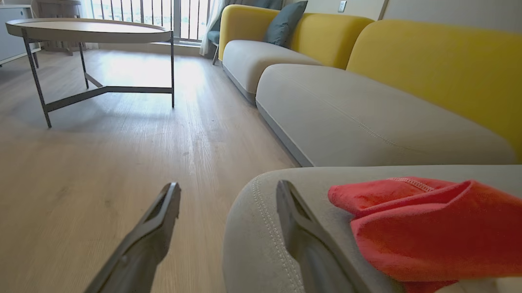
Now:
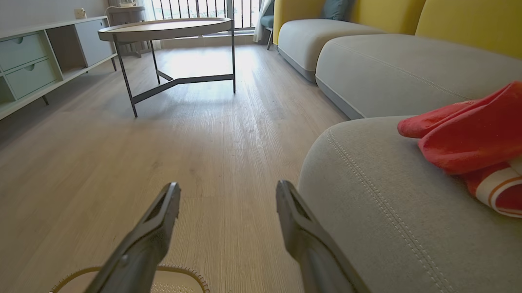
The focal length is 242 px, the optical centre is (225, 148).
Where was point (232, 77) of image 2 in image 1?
[170, 90]
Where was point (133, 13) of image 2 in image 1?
[66, 6]
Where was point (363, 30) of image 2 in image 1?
[301, 59]
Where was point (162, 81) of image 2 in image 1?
[90, 86]
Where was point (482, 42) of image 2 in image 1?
[403, 84]
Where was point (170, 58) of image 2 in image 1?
[107, 60]
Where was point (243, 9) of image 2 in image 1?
[191, 20]
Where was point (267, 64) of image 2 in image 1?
[211, 80]
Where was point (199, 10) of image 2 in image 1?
[144, 13]
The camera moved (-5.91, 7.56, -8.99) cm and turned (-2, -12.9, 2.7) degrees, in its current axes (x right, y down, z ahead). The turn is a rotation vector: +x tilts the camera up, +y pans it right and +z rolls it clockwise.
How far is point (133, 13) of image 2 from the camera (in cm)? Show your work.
Match in image 1: (66, 6)
Lens distortion: small
Corrected for the turn = (66, 6) rotated by (2, 12.9, -2.7) degrees = (127, 17)
Shift in x = 127 - 133 = -6 px, too small to triangulate
Depth by eye ≈ 283.6 cm
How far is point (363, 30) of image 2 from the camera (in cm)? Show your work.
Match in image 1: (301, 59)
Lens distortion: small
Corrected for the turn = (301, 59) rotated by (2, 12.9, -2.7) degrees = (363, 34)
Shift in y = 34 - 30 = 4 px, too small to triangulate
Depth by eye ≈ 152.6 cm
